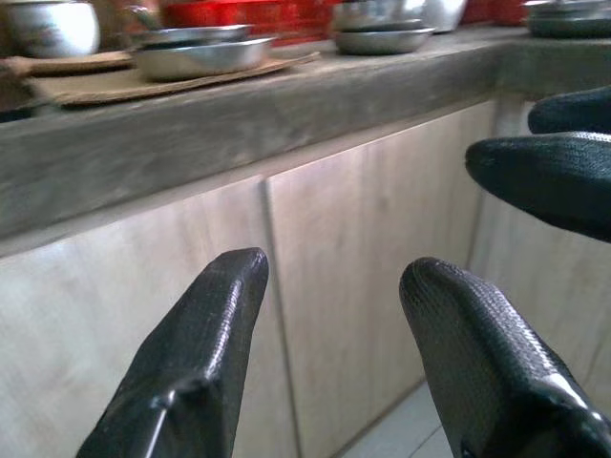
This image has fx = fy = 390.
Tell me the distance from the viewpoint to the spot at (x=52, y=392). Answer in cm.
about 38 cm
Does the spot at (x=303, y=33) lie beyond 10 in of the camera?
yes
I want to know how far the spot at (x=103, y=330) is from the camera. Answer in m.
about 0.38 m
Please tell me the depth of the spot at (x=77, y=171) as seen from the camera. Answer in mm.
about 313 mm
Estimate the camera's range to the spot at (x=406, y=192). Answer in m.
about 0.61 m
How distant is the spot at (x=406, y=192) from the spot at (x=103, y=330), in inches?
about 18 in
